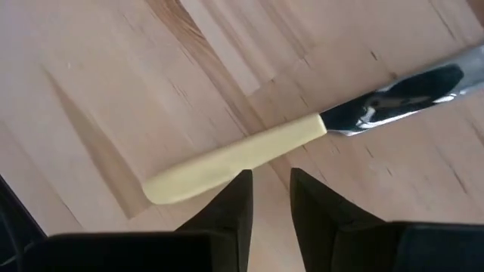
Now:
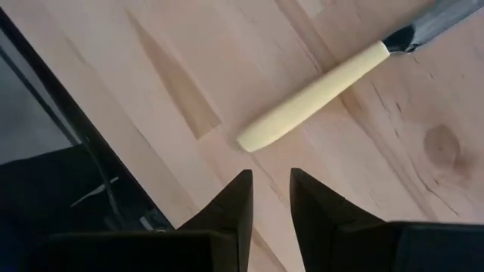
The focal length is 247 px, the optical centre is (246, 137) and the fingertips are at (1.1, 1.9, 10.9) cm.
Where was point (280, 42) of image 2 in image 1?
[211, 114]
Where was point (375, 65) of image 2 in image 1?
[311, 139]
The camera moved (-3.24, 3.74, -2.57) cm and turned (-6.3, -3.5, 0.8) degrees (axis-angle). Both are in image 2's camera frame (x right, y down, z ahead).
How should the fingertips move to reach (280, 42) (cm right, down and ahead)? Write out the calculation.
In image 1: (211, 114)
Lens distortion: small
Corrected for the turn = (211, 114) rotated by (6.3, 3.5, -0.8) degrees = (225, 87)
Disparity in x = 225 - 280 = -55 px
Pixels from centre = 225 - 246 = -21 px
Depth = (focal length * move right - pixels from centre * move ahead) / disparity = (247 * (-3.24) - (-21) * (-2.57)) / (-55) = (-800.28 - 53.97) / (-55) = -854.25 / (-55) = 15.5 cm
Right of the camera = (x - centre x) * depth / focal length = (280 - 246) * 15.5 / 247 = 2.1 cm
Down from the camera = (y - centre y) * depth / focal length = (42 - 137) * 15.5 / 247 = -6.0 cm
From the fingertips = (right, down, depth) - fingertips = (2.1, -6.0, 15.5) - (1.1, 1.9, 10.9) = (1.0, -7.9, 4.6) cm
Would closing now pinch that exact spot? no
